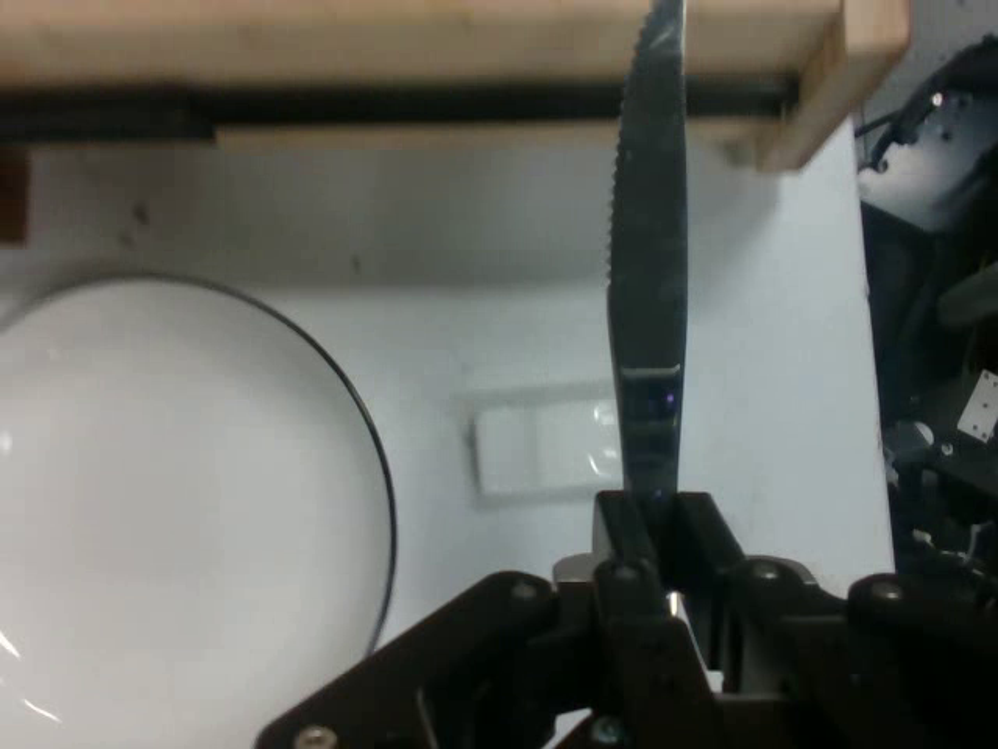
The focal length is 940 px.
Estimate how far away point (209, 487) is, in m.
0.355
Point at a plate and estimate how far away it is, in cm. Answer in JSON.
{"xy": [198, 515], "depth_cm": 35.5}
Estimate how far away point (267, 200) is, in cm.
37.2
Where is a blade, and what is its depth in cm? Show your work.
Pixel: (646, 300)
Edge pixels: (610, 248), (686, 248)
Span in the image = 686 − 610 = 76 px
Physical span ≈ 1.4 cm
Depth = focal length × physical span / span in the image = 940 × 1.4 / 76 = 17.3 cm
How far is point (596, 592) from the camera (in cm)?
13.3
